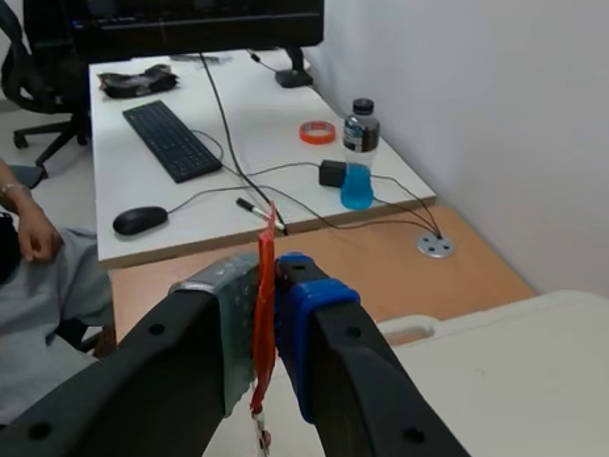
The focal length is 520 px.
**So how far is the orange handle at pixel (267,304) from the desk at pixel (275,145)? Use meters. Tell me briefly.**
That's roughly 1.203 meters.

**Find the distance between the spot at (338,0) and the spot at (500,50). Use meters. Tell me briefly.**
Looks like 0.754 meters.

**From this vantage point, how far off is the desk at pixel (275,145)? Use meters. Tell me briefly.**
Roughly 1.299 meters.

**please estimate depth for the orange handle at pixel (267,304)
Use meters. Tell me briefly.**
It's roughly 0.119 meters from the lens.

**What is the distance between the camera and the spot at (438,448)? Use meters. Tell me briefly.**
It's roughly 0.062 meters from the lens.

**Is it the spot at (338,0) or the spot at (467,262) that's closer to the camera? Tell me briefly.**
Going with the spot at (467,262).

